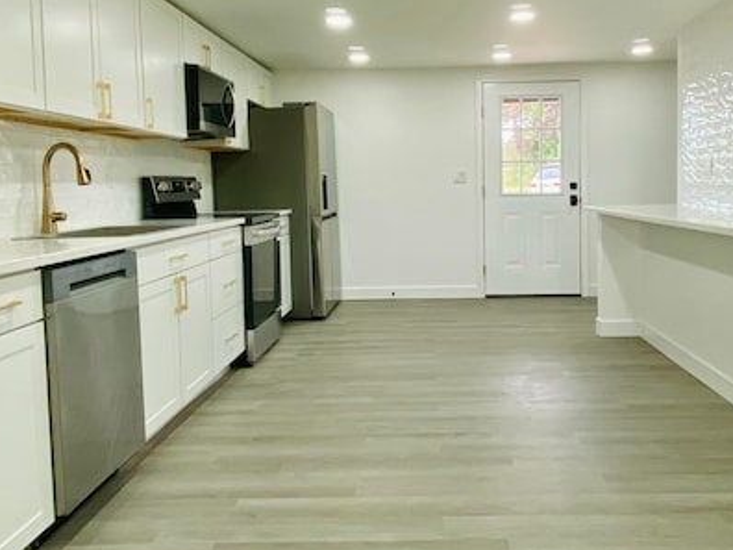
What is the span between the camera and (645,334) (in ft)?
13.0

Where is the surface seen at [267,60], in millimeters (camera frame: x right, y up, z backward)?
(-846, 1869, -5164)

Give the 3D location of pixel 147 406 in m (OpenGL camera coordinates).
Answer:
(-0.87, -0.51, -2.58)

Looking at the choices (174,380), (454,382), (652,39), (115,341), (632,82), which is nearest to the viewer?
(115,341)

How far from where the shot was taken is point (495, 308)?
5.23 m

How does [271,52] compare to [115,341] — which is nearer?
[115,341]

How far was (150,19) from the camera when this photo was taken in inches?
127

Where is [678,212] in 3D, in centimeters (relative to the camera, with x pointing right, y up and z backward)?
(177, 35, -322)

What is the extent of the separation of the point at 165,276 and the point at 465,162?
351 centimetres

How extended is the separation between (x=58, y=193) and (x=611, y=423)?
9.03ft

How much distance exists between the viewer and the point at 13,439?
1.80 meters

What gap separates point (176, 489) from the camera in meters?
2.38

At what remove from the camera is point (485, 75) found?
5.43 metres

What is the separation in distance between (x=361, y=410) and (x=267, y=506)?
897 millimetres

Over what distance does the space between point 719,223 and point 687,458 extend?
94cm

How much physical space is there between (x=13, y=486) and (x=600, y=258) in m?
3.51

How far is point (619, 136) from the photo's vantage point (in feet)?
17.7

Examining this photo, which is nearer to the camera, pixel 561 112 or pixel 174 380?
pixel 174 380

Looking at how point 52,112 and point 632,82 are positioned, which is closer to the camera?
point 52,112

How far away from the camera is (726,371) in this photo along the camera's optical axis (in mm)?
2884

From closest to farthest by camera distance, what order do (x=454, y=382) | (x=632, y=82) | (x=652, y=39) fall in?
(x=454, y=382) < (x=652, y=39) < (x=632, y=82)

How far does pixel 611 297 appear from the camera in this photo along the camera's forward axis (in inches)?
161

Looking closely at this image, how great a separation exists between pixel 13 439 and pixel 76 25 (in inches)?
66.8
